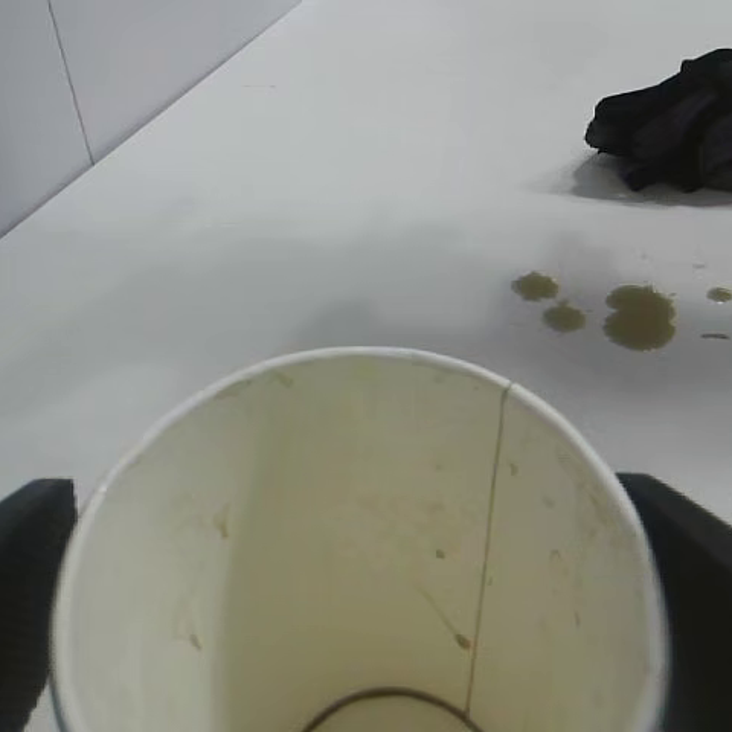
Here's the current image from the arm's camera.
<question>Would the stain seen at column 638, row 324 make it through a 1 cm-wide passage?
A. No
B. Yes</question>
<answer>A.</answer>
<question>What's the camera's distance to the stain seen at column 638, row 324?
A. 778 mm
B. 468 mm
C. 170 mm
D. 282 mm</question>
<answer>D.</answer>
